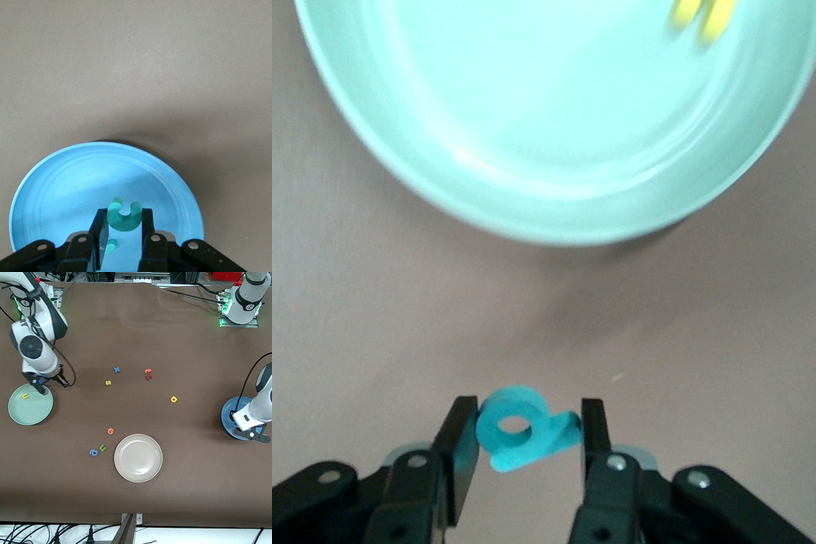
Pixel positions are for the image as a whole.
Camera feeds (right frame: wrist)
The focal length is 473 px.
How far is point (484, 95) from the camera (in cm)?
19.2
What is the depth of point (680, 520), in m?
0.103
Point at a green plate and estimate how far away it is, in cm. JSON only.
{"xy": [534, 141], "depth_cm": 19.8}
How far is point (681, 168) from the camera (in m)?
0.202
